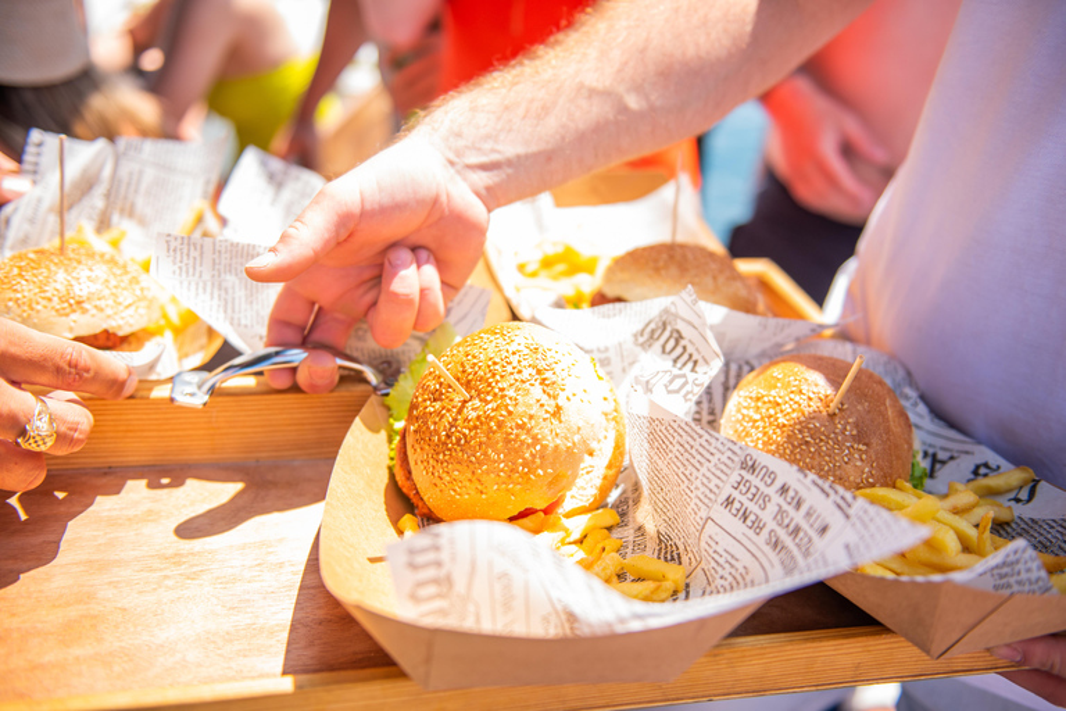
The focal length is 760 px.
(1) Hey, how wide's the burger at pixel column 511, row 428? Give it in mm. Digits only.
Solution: 114
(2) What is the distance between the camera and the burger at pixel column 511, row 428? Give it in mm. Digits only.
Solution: 366
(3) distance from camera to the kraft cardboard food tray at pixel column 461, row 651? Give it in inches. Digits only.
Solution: 10.6
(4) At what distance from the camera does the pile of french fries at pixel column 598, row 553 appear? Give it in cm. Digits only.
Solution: 36.0
